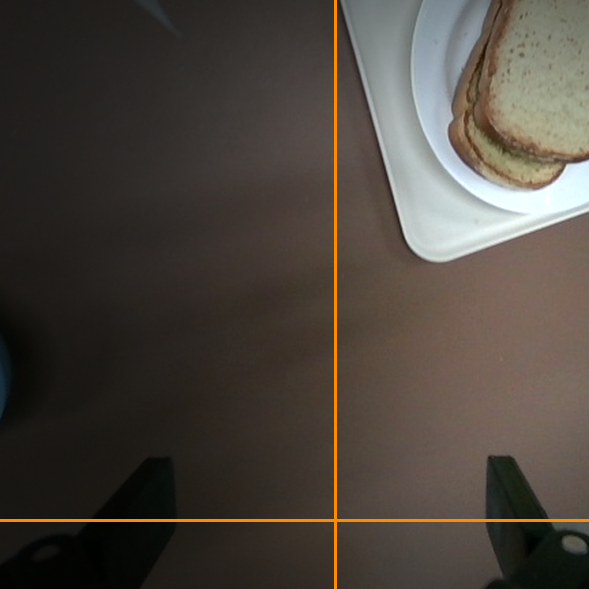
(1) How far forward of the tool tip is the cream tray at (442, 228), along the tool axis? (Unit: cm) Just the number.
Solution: 29.1
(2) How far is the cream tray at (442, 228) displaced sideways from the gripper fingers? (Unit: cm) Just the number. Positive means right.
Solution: 7.5
